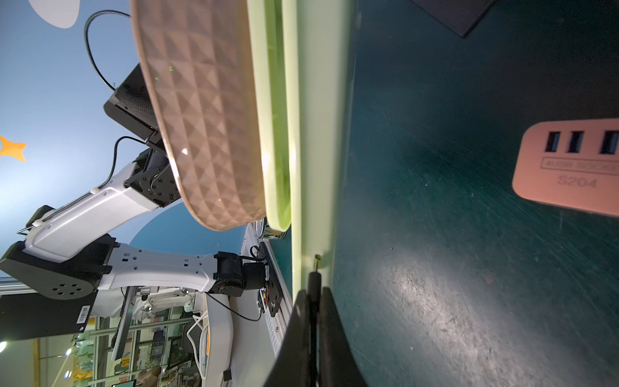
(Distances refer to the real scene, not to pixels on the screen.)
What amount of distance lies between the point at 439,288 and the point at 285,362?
20.6cm

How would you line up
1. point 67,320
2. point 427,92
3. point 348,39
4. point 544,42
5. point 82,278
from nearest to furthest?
point 348,39 → point 544,42 → point 427,92 → point 82,278 → point 67,320

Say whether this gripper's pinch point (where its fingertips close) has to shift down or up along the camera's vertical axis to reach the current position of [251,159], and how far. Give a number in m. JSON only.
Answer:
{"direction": "up", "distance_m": 0.060}

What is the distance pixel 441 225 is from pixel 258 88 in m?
0.220

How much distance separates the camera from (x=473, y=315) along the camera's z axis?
186mm

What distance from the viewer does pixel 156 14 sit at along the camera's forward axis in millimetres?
68

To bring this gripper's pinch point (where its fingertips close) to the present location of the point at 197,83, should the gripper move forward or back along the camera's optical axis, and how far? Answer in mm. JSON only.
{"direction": "back", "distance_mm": 20}

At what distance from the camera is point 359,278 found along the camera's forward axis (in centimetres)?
30.4

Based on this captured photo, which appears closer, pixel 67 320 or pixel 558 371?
pixel 558 371

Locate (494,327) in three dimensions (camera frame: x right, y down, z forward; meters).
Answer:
(0.147, 0.108, 0.173)

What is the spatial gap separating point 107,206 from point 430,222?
43.3cm

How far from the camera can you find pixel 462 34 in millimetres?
223

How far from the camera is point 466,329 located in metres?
0.189

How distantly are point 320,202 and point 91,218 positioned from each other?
0.409m

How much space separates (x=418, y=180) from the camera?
0.806 feet

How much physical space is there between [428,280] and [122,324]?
45.23 inches

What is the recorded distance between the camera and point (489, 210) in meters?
0.185

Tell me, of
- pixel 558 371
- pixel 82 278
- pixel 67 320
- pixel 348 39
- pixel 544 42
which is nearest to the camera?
pixel 348 39

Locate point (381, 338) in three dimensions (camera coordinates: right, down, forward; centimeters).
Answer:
(8.7, 17.4, 26.1)

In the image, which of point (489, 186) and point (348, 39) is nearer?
point (348, 39)

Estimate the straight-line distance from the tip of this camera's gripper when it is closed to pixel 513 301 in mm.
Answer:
173

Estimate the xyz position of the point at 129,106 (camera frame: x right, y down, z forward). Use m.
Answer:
(-0.197, -0.077, 0.237)

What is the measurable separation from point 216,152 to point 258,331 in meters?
0.657

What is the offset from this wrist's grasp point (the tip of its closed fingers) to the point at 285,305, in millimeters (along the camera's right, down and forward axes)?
(-55, 208, 394)

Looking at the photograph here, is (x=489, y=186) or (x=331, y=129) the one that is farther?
(x=489, y=186)

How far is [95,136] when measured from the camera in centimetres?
59.3

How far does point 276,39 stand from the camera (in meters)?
0.068
